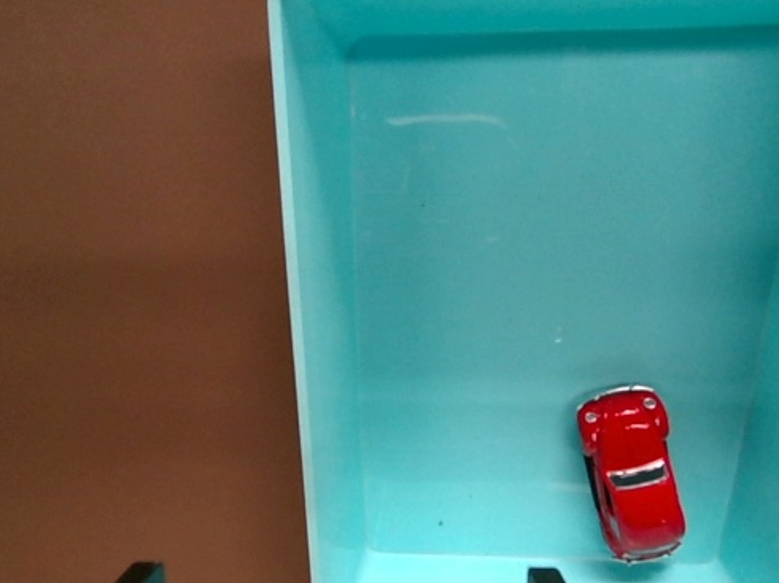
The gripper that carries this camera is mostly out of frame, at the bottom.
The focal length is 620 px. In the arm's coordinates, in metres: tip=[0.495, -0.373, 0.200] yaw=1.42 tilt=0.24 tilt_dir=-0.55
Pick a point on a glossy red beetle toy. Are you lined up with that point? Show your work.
Glossy red beetle toy: at (622, 424)
Spot straight below the gripper: (401, 345)
Gap right in the image ~ 0.121 m
Gap up in the image ~ -0.036 m
Image right, in the arm's axes = (cos(yaw), sin(yaw)) = (cos(1.42), sin(1.42)) = (0.150, 0.989)
Image up, in the arm's axes = (-sin(yaw), cos(yaw)) = (-0.989, 0.150)
Move = gap right * image right + gap up * image up = 0.121 * (0.150, 0.989) + (-0.036) * (-0.989, 0.150) = (0.054, 0.114) m
Target = tip + move = (0.495, -0.373) + (0.054, 0.114) = (0.549, -0.259) m
Length of the move = sqrt(0.054**2 + 0.114**2) = 0.126 m
Lined up (within 0.02 m)? 0.126 >= 0.02, so no
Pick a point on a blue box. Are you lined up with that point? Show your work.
Blue box: at (569, 185)
Spot straight below the gripper: (401, 345)
Gap right in the image ~ 0.086 m
Gap up in the image ~ 0.088 m
Image right, in the arm's axes = (cos(yaw), sin(yaw)) = (cos(1.42), sin(1.42)) = (0.150, 0.989)
Image up, in the arm's axes = (-sin(yaw), cos(yaw)) = (-0.989, 0.150)
Move = gap right * image right + gap up * image up = 0.086 * (0.150, 0.989) + 0.088 * (-0.989, 0.150) = (-0.074, 0.098) m
Target = tip + move = (0.495, -0.373) + (-0.074, 0.098) = (0.421, -0.275) m
Length of the move = sqrt((-0.074)**2 + 0.098**2) = 0.123 m
Lined up (within 0.02 m)? 0.123 >= 0.02, so no
